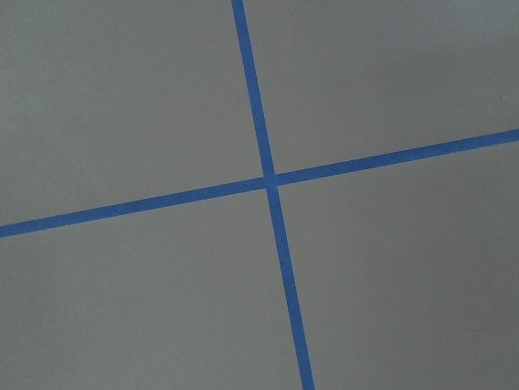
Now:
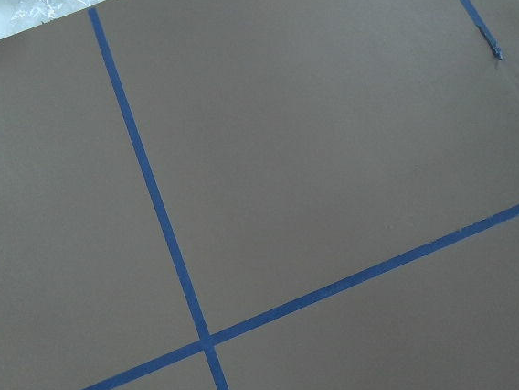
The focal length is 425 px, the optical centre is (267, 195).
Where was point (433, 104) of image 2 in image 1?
out of view
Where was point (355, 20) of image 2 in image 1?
out of view
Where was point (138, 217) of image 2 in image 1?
[216, 30]
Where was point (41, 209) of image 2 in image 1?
[108, 0]
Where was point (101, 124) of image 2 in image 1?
out of view
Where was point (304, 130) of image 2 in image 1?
out of view
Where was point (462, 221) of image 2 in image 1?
out of view
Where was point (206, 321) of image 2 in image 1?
[273, 160]
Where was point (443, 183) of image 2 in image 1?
out of view
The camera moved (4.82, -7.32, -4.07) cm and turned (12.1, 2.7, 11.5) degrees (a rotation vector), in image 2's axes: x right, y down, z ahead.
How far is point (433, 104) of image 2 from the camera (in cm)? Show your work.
In image 1: out of view, so can't triangulate
Depth by eye ≈ 45.6 cm
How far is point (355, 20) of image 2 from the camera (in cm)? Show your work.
In image 1: out of view, so can't triangulate
Depth by eye ≈ 48.4 cm
